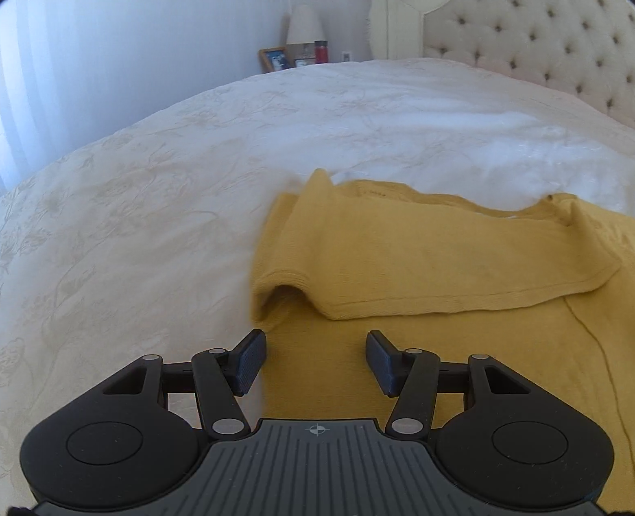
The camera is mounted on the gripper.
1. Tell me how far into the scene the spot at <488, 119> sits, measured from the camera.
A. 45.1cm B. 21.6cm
A
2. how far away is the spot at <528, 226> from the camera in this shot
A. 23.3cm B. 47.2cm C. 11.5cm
A
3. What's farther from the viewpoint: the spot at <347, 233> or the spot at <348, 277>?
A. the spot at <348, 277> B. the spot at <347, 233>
B
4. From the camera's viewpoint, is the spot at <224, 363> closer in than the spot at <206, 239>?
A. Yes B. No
A
